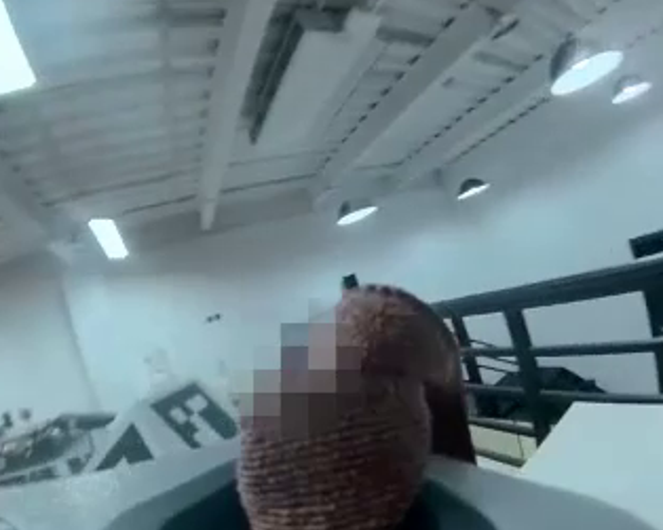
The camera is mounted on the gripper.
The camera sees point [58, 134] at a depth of 6.2 ft.
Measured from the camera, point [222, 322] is 14.6 ft away.
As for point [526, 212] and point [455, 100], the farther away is point [526, 212].
